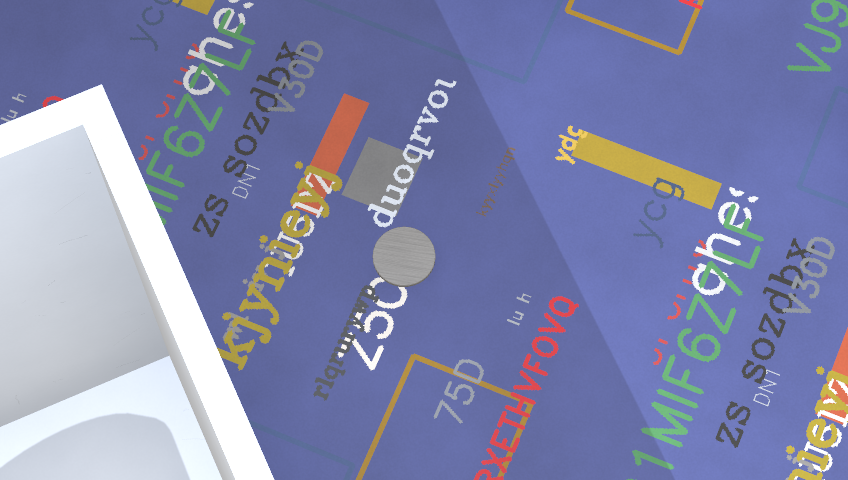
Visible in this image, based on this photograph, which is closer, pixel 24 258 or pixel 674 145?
pixel 24 258

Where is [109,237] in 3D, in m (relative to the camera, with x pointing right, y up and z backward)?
(-0.100, 0.001, -0.701)

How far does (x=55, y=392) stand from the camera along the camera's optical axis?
808 mm

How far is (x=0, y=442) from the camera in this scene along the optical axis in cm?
81.3

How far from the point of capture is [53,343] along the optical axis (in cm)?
76.3

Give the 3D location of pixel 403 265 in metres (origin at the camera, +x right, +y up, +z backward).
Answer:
(-0.008, -0.010, -0.838)

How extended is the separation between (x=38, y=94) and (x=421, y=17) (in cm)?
15.4

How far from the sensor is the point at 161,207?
0.849 meters

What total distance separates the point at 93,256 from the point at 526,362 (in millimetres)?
190

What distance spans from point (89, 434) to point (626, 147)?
23.2 cm

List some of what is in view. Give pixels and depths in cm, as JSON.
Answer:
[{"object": "coin", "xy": [404, 256], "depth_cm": 83.9}]

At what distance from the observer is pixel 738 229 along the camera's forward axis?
33.25 inches

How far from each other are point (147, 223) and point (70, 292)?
12.6 cm

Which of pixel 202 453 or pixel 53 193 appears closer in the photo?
pixel 53 193

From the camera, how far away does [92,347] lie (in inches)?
30.81

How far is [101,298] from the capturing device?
745 mm

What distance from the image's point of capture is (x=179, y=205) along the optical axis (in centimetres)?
84.9

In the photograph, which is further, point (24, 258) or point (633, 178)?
point (633, 178)
